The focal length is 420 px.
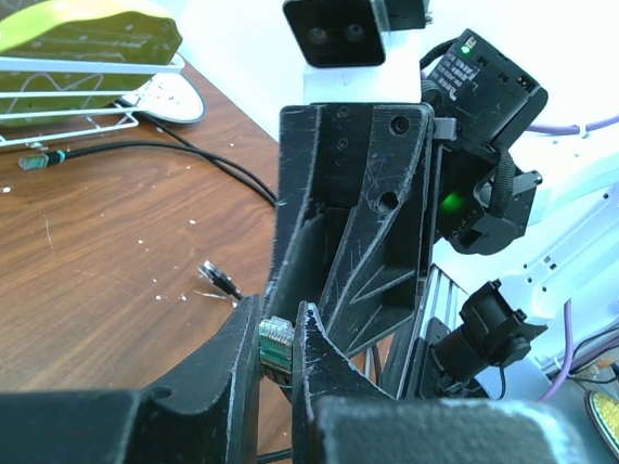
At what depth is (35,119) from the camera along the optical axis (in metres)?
0.409

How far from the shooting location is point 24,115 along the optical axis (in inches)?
14.44

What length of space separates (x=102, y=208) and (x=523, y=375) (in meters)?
0.724

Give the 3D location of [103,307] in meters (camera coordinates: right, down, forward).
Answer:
(-0.167, 0.061, 0.338)

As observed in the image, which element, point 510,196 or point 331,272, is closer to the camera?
point 331,272

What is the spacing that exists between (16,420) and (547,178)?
1.159ft

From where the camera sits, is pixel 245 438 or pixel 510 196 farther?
pixel 510 196

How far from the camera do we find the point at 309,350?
96mm

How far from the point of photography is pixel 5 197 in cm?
35.3

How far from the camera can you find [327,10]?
7.12 inches

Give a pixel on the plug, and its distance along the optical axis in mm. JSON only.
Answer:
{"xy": [275, 346], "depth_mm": 127}

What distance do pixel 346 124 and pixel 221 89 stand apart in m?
0.762

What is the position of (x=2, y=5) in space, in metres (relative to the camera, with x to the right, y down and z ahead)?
(-0.311, -0.229, 0.423)

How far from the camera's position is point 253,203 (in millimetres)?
600

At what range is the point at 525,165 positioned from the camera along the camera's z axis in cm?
32.4

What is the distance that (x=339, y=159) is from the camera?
0.202 metres

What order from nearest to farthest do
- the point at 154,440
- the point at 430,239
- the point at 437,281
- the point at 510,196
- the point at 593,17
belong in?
the point at 154,440 → the point at 430,239 → the point at 510,196 → the point at 593,17 → the point at 437,281

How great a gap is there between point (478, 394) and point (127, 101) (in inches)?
24.37
